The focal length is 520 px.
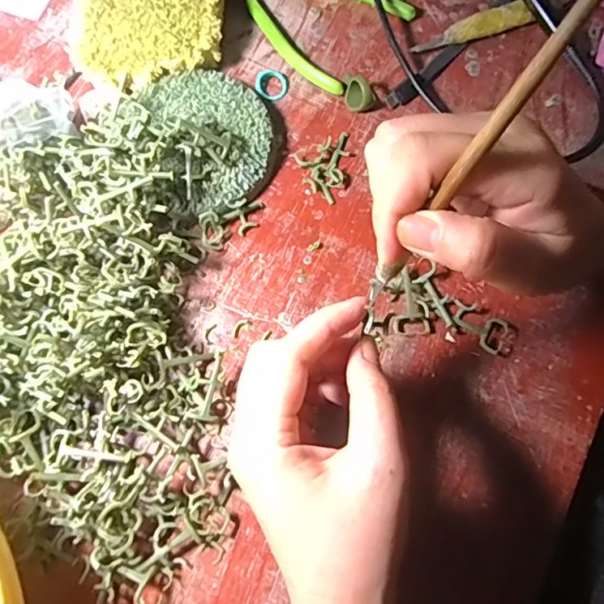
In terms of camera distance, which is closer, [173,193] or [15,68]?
[173,193]

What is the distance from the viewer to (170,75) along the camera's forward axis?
0.338 meters

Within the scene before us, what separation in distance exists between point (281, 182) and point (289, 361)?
0.158 metres

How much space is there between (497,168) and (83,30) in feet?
0.961

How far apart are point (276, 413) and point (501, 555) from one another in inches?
6.35

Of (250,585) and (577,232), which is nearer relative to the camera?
(577,232)

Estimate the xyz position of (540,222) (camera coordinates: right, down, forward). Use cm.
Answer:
(8.9, -3.1, 19.2)

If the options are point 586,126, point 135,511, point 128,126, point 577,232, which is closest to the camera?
point 577,232

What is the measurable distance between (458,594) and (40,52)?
0.441m

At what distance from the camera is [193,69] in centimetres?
34.1

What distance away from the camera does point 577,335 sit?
0.316m

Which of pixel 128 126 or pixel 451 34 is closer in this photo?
pixel 128 126

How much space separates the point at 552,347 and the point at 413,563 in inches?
5.78

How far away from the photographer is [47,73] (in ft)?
1.202

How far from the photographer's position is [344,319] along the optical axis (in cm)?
23.7

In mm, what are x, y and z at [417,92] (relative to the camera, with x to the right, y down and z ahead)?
(80, -147, 350)

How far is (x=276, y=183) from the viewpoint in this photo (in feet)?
1.124

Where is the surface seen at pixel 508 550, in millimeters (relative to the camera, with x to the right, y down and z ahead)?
(110, 130, 286)

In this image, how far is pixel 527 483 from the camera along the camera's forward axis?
0.966 ft

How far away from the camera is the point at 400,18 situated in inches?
14.75

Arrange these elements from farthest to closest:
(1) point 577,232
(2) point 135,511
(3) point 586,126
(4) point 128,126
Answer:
(3) point 586,126, (4) point 128,126, (2) point 135,511, (1) point 577,232

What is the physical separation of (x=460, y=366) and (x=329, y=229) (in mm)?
116

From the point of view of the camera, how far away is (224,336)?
31.5cm
